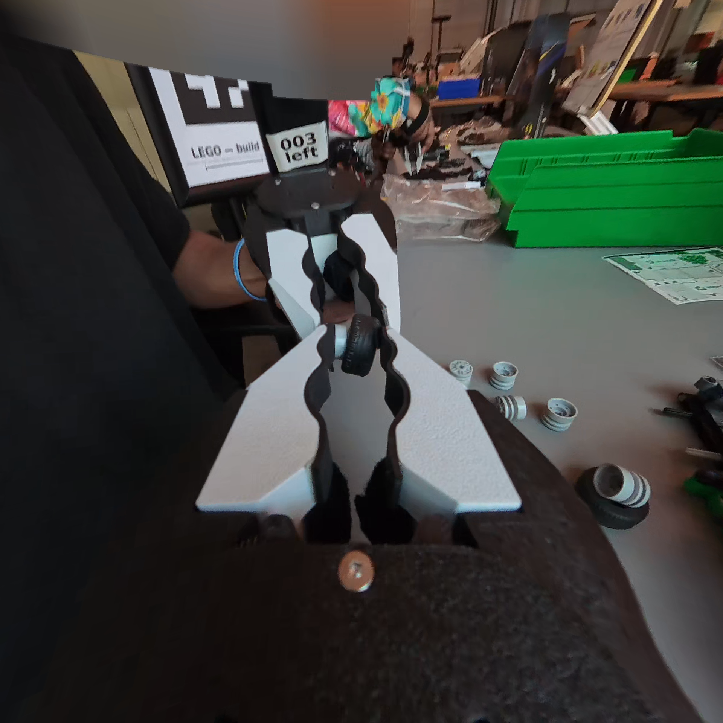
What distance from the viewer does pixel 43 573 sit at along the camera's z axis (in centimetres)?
16.1

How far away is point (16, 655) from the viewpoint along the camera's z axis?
152 mm

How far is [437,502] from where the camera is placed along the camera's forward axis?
65 millimetres

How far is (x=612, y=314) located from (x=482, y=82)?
2.732m

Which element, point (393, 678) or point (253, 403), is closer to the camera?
point (393, 678)

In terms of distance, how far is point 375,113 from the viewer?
582mm

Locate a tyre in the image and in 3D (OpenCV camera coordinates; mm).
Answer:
(616, 515), at (129, 78, 153)

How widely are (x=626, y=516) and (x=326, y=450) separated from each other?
170mm

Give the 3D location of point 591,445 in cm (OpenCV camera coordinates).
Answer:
(15.0, 5.5, 19.8)

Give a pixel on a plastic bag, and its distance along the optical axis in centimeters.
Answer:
[438,207], 46.3 centimeters

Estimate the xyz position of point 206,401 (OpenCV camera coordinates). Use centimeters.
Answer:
(-14.7, 3.9, 28.9)

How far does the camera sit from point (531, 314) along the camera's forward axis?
1.016ft

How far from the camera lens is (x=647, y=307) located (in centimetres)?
30.6

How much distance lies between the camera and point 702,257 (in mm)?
374

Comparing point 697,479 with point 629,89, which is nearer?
point 697,479

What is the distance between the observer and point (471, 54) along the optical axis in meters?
2.373

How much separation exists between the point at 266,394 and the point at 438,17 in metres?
7.507

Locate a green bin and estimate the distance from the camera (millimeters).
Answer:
(606, 187), 359 millimeters

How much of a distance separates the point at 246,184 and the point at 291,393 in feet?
1.680

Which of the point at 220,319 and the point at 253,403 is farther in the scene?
the point at 220,319
